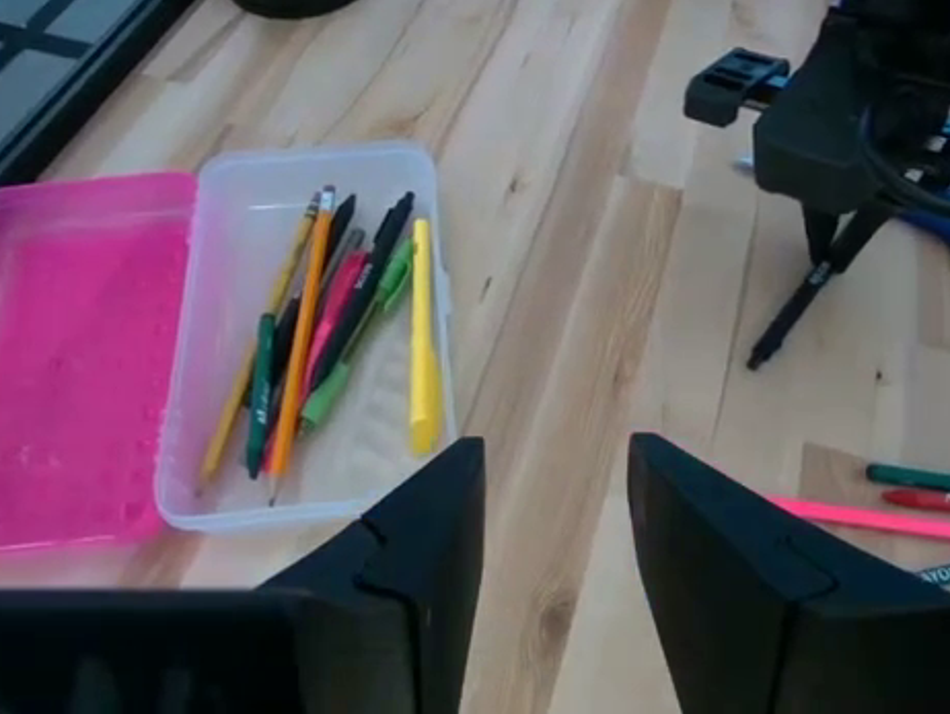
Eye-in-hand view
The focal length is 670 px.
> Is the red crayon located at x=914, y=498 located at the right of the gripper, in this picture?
Yes.
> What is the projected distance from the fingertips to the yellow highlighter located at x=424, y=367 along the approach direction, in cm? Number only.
22.0
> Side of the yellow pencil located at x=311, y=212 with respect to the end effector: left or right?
left
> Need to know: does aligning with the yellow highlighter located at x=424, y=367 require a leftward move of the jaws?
Yes.
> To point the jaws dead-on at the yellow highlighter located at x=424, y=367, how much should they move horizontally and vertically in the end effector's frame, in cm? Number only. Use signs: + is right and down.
[-4.9, 6.8]
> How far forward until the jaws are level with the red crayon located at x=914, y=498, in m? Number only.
0.172
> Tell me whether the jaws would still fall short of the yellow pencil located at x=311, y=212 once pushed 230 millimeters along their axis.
Yes.
